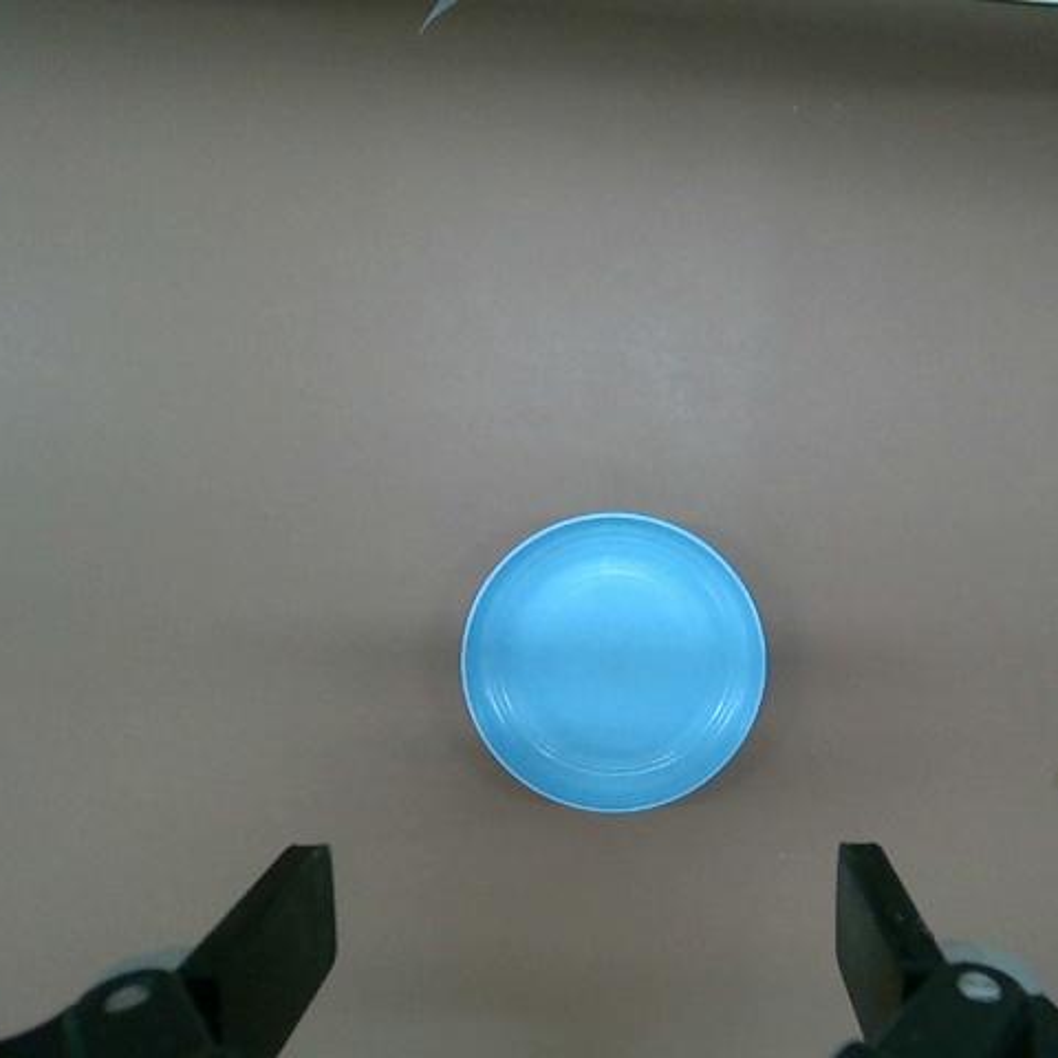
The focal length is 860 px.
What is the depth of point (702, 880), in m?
0.59
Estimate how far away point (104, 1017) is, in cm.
9.9
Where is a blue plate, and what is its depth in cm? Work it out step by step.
Location: (613, 662)
Opposite edges: (461, 663), (765, 663)
Size in the image = 765 - 461 = 304 px
Real size ~ 19.8 cm
Distance from the camera = focal length * real size / size in the image = 860 * 19.8 / 304 = 56.0 cm
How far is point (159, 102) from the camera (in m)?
0.55
